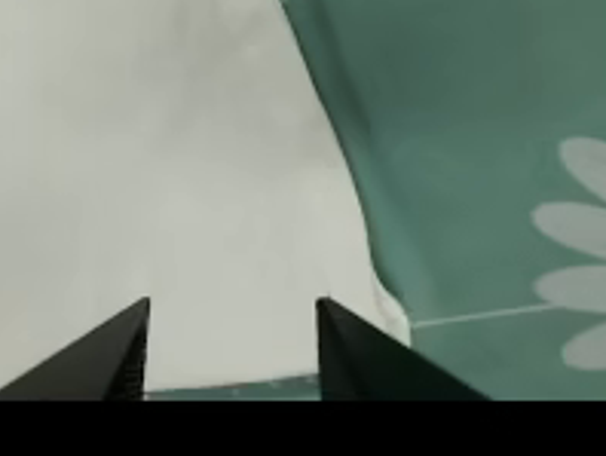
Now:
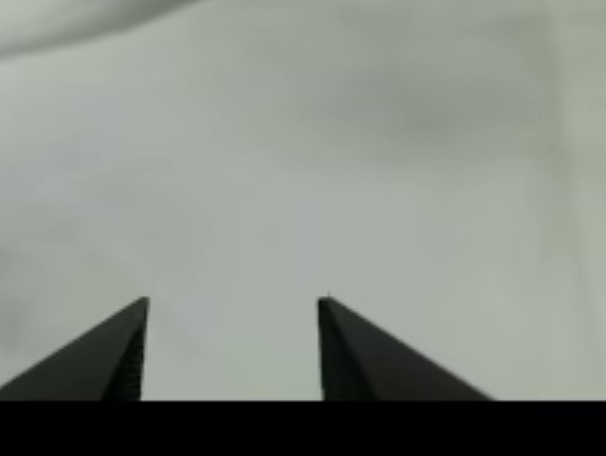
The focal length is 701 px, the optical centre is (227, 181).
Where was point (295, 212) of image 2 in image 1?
[173, 281]
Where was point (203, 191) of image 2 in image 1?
[96, 271]
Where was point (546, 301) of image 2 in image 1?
hidden
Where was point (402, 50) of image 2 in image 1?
[232, 140]
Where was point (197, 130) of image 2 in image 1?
[84, 219]
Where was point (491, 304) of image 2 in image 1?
hidden
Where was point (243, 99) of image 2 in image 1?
[117, 190]
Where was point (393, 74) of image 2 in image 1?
[229, 160]
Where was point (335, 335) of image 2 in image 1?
on the gripper
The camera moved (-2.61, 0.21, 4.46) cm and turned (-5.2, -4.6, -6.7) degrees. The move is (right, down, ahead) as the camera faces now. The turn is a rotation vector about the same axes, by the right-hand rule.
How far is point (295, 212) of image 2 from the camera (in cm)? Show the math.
Match in image 1: (173, 281)
Lens distortion: small
Corrected for the turn = (173, 281) rotated by (5.2, 4.6, 6.7) degrees = (222, 213)
Parallax in x = 222 − 295 = -73 px
Pixels from centre = 222 − 227 = -5 px
Depth = (focal length × move right − pixels from centre × move ahead) / parallax = (701 × (-2.61) − (-5) × 4.46) / (-73) = (-1829.61 − (-22.3)) / (-73) = -1807.31 / (-73) = 24.8 cm
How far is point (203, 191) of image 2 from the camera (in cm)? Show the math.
Match in image 1: (96, 271)
Lens distortion: small
Corrected for the turn = (96, 271) rotated by (5.2, 4.6, 6.7) degrees = (148, 194)
Parallax in x = 148 − 203 = -55 px
Pixels from centre = 148 − 227 = -79 px
Depth = (focal length × move right − pixels from centre × move ahead) / parallax = (701 × (-2.61) − (-79) × 4.46) / (-55) = (-1829.61 − (-352.34)) / (-55) = -1477.27 / (-55) = 26.9 cm
